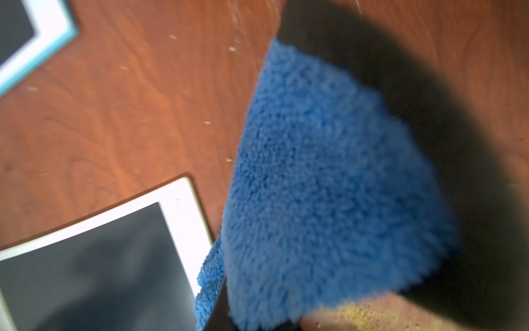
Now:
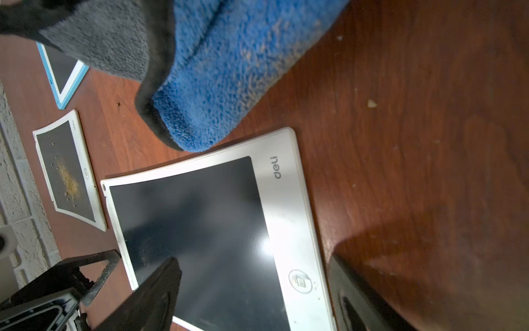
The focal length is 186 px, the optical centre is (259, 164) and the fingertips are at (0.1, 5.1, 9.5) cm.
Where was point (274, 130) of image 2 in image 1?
[175, 179]
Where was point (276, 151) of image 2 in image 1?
[178, 193]
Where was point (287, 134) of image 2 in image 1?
[185, 179]
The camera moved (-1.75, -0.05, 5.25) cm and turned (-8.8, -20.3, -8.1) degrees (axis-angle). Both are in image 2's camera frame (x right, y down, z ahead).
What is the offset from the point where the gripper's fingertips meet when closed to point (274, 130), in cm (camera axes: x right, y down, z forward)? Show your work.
Same point in image 1: (175, 179)
Lens distortion: small
With the camera's turn undone = (175, 179) rotated by (8.8, 20.3, 8.1) degrees = (247, 144)
Shift in x = 247 − 274 = -27 px
Pixels from centre = 247 − 259 = -12 px
Depth = (focal length × move right − pixels from centre × move ahead) ÷ shift = (186 × (-1.75) − (-12) × 5.25) ÷ (-27) = (-325.5 − (-63)) ÷ (-27) = -262.5 ÷ (-27) = 9.7 cm
Right of the camera ≈ 0.8 cm
Down from the camera ≈ -1.6 cm
From the fingertips = (right, down, depth) − fingertips = (0.8, -1.6, 9.7) − (0.1, 5.1, 9.5) = (0.7, -6.7, 0.2) cm
Between the fingers? no
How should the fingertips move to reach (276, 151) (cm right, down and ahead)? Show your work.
Same point in image 1: (178, 193)
Lens distortion: small
With the camera's turn undone = (178, 193) rotated by (8.8, 20.3, 8.1) degrees = (248, 157)
Shift in x = 248 − 276 = -28 px
Pixels from centre = 248 − 259 = -11 px
Depth = (focal length × move right − pixels from centre × move ahead) ÷ shift = (186 × (-1.75) − (-11) × 5.25) ÷ (-28) = (-325.5 − (-57.75)) ÷ (-28) = -267.75 ÷ (-28) = 9.6 cm
Right of the camera = (x − centre x) × depth ÷ focal length = (276 − 259) × 9.6 ÷ 186 = 0.9 cm
Down from the camera = (y − centre y) × depth ÷ focal length = (151 − 164) × 9.6 ÷ 186 = -0.7 cm
From the fingertips = (right, down, depth) − fingertips = (0.9, -0.7, 9.6) − (0.1, 5.1, 9.5) = (0.8, -5.8, 0.1) cm
Between the fingers? no
